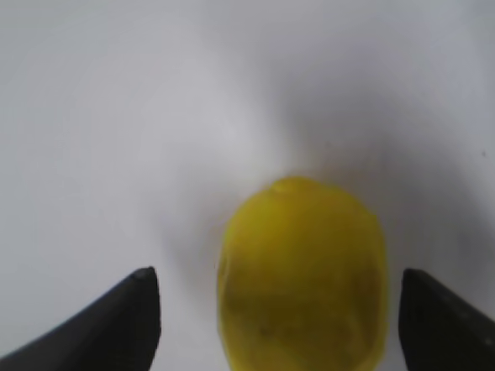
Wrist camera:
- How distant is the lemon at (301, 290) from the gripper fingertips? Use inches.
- I estimate 0.6 inches.
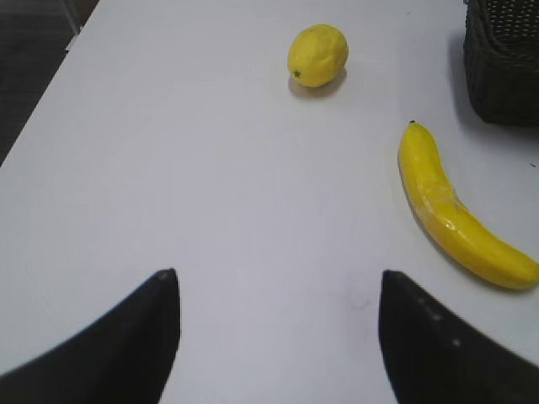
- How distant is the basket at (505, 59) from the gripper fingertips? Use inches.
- I estimate 15.3 inches.
